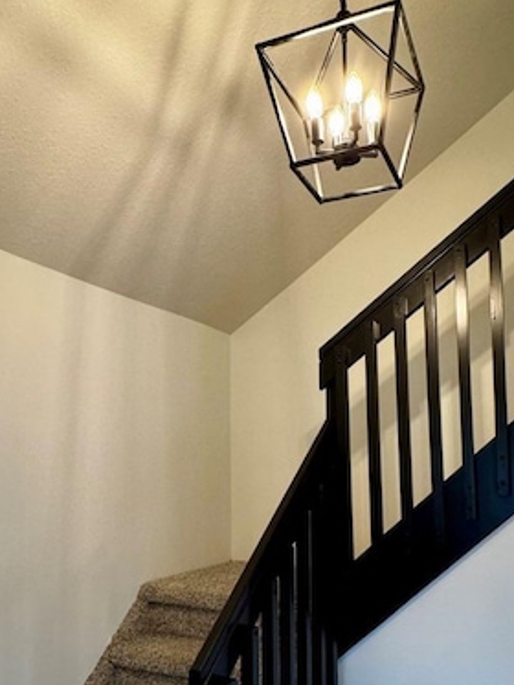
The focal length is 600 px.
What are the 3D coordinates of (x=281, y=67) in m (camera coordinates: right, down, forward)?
(0.08, -0.92, 2.26)

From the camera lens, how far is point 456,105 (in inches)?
111

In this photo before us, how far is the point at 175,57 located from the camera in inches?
77.8

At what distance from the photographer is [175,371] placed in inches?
117

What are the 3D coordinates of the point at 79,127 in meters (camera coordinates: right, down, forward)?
(-0.54, -0.63, 1.95)

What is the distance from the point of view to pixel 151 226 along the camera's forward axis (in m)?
2.43

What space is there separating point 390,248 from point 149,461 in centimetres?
156

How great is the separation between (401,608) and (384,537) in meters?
0.25

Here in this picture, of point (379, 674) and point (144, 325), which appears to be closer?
point (379, 674)

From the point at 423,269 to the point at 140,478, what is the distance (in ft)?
4.82

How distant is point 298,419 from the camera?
3153 mm

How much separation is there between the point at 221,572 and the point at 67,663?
975 mm

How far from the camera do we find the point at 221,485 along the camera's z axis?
321 centimetres

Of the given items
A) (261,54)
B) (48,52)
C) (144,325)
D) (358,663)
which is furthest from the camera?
(144,325)

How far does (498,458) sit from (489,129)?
1.70 m

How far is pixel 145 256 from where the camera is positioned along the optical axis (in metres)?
2.54

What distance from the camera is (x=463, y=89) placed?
2.76m

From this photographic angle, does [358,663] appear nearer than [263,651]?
No

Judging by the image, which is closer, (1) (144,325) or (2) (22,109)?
(2) (22,109)

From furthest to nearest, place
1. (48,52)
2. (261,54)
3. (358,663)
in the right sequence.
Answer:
(358,663) > (48,52) > (261,54)

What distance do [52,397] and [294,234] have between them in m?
1.38

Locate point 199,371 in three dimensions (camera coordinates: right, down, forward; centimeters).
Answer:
(-31, 19, 316)

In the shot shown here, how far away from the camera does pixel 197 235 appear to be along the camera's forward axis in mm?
2618
